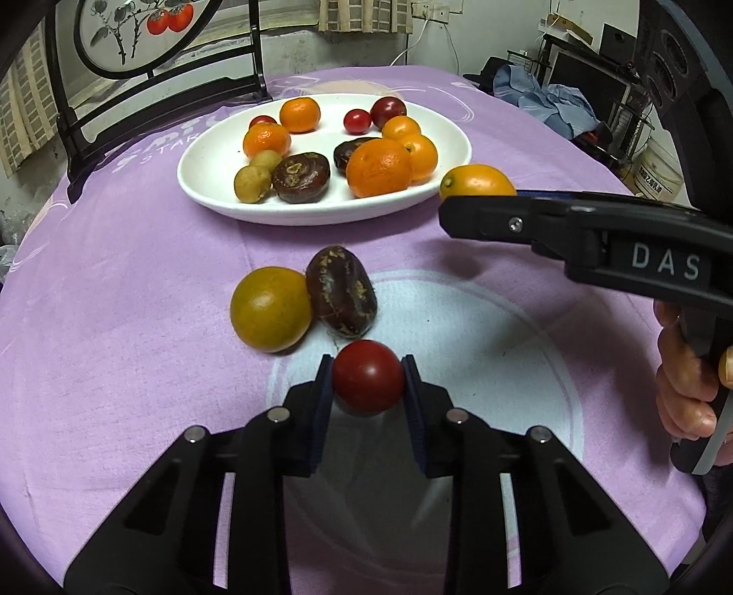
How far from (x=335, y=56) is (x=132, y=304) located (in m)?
1.113

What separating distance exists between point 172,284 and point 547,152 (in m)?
0.429

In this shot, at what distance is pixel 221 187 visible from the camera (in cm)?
19.9

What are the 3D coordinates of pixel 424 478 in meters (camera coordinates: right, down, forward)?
(0.025, 0.080, 0.099)

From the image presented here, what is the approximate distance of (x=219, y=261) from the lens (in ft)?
0.531

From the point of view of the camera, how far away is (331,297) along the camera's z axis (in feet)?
0.379

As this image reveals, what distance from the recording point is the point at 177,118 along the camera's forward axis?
1.016ft

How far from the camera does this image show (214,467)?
6.0cm

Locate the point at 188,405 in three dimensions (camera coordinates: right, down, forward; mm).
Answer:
(-87, 56, 110)

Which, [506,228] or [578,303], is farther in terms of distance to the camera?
[578,303]

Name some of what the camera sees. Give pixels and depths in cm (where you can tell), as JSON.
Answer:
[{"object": "dark brown fruit", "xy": [341, 291], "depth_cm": 11.7}, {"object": "yellow-green fruit", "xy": [270, 309], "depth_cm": 11.2}, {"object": "red cherry tomato", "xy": [367, 375], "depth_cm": 10.3}, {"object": "plate", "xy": [202, 174], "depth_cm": 19.8}, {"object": "purple tablecloth", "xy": [113, 284]}]

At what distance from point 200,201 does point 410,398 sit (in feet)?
0.520

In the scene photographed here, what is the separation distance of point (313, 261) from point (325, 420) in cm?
6.8

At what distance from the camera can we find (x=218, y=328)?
0.443ft

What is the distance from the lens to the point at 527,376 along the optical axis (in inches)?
5.01

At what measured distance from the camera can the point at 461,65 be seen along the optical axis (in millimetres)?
963

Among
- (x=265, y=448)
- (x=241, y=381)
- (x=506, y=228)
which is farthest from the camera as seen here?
(x=241, y=381)

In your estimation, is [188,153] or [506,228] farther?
[188,153]
